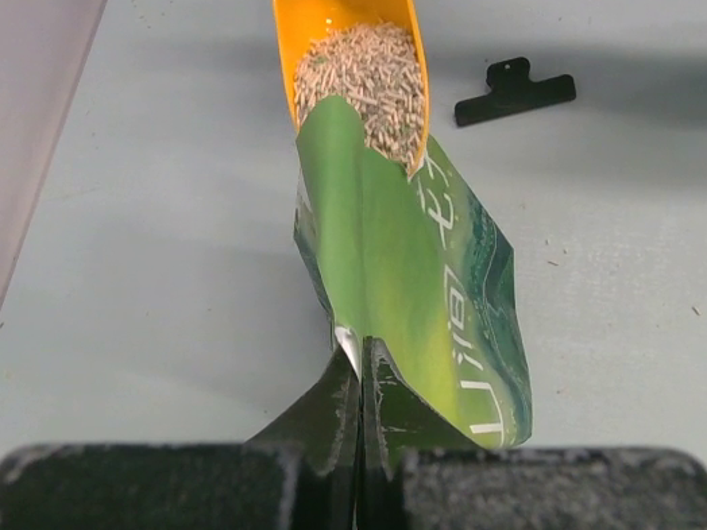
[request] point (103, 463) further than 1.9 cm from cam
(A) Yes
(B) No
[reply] A
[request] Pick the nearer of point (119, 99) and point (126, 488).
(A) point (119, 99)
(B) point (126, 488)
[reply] B
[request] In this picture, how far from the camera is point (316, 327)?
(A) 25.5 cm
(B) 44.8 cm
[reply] B
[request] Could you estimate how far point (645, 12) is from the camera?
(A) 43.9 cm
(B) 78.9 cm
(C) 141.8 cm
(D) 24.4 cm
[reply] A
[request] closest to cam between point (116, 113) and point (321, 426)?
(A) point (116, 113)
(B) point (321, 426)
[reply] B
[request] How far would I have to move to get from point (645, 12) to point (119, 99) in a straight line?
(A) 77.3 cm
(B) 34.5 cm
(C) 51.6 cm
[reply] C
